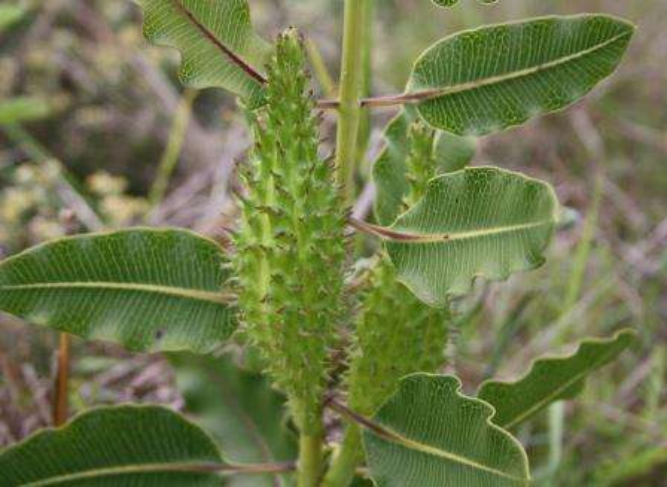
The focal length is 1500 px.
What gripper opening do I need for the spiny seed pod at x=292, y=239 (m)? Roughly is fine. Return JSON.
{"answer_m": 0.03}
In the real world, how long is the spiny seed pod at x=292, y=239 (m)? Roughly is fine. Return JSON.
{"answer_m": 0.11}
